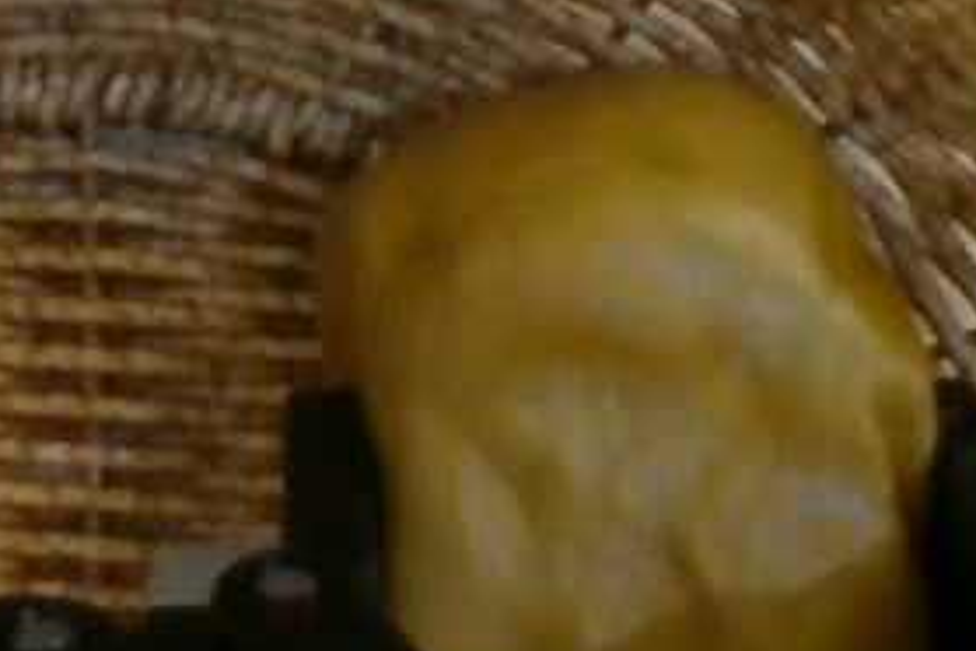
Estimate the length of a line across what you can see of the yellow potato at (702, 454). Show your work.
Actual size ≈ 4.3 cm
Endpoints: (387, 484), (937, 433)
Size in pixels = √((937 − 387)² + (484 − 433)²) = 552 px
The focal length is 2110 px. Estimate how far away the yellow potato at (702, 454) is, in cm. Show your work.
Distance from the camera = focal length × actual size / size in pixels = 2110 × 4.3 / 552 = 16.4 cm
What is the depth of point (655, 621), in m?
0.159
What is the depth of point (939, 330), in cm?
22.4
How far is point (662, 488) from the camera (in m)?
0.161
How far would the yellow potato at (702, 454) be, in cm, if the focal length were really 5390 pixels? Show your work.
Distance from the camera = focal length × actual size / size in pixels = 5390 × 4.3 / 552 = 42.0 cm
